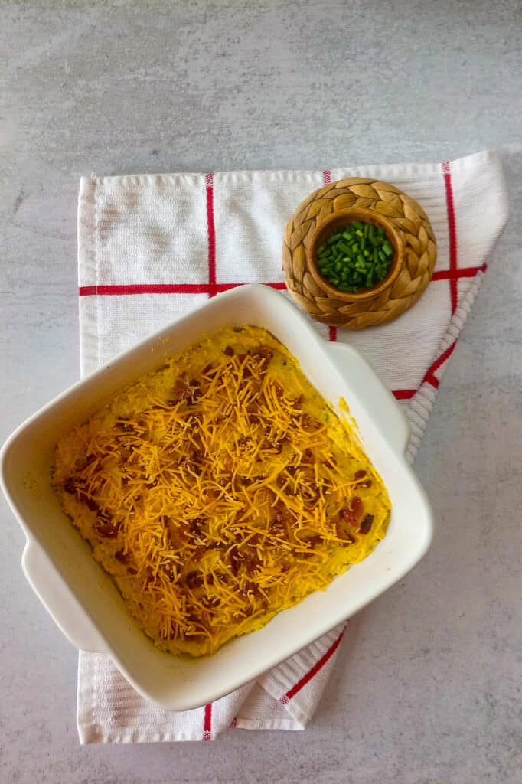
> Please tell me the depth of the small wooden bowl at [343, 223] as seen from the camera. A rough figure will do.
78 cm, roughly.
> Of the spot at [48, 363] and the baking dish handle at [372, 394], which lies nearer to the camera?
The closer one is the baking dish handle at [372, 394].
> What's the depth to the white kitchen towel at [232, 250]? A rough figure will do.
Close to 84 cm.
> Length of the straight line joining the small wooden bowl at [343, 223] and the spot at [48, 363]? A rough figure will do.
Looks like 28 cm.
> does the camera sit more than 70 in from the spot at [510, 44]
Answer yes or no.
no
